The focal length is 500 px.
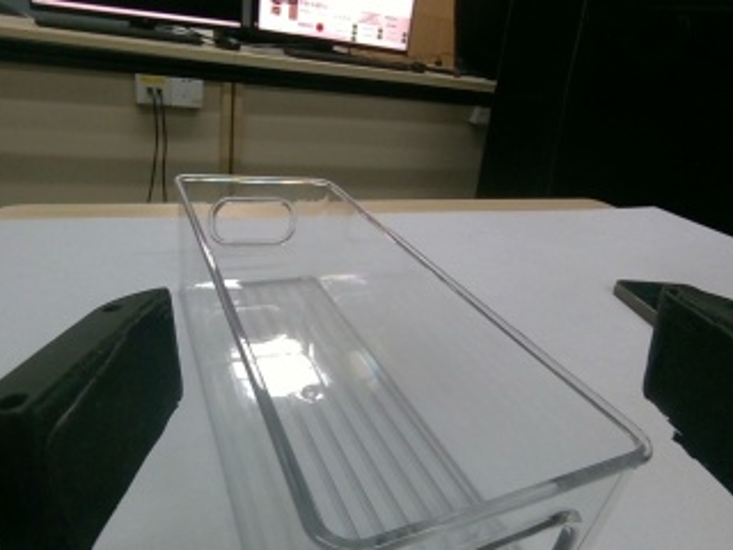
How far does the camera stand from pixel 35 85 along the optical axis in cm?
120.3

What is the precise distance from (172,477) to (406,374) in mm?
118

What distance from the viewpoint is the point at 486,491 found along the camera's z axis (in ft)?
0.662

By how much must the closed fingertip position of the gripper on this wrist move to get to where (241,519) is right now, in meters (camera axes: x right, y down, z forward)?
(-0.054, 0.081, 0.063)

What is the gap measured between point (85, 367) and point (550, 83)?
1628 mm

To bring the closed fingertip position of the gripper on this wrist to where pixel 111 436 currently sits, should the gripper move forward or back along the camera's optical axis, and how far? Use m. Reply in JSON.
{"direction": "back", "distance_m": 0.044}

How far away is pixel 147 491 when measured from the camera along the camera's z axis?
0.603ft

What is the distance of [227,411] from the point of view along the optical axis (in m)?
0.213

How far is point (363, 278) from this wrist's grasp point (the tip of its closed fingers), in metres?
0.178

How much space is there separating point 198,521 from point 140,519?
0.065 feet

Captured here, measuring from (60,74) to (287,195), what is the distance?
1235mm

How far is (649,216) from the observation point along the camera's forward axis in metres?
0.655

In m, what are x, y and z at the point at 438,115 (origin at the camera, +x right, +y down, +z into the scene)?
(0.265, -0.587, 1.826)

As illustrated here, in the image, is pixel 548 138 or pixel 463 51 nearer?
pixel 548 138

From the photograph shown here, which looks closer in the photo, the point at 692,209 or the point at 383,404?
the point at 383,404

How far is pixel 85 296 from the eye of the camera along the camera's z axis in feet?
0.977

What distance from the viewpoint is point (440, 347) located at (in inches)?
8.75

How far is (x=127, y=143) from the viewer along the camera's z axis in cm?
135.4

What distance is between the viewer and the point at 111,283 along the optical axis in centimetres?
31.6

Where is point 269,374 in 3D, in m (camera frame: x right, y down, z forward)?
(-0.049, 0.051, 0.251)

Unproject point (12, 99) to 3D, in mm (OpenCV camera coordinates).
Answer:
(-870, -431, 1193)

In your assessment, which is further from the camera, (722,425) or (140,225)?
(140,225)

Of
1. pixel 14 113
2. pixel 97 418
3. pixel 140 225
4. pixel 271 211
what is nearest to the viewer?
pixel 97 418

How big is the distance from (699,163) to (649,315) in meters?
1.220

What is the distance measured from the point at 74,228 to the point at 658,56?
5.204 feet

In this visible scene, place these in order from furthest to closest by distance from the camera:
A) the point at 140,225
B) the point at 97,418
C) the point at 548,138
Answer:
the point at 548,138 > the point at 140,225 > the point at 97,418

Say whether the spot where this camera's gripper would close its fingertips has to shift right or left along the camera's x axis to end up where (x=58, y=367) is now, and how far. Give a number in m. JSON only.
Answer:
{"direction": "left", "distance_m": 0.048}
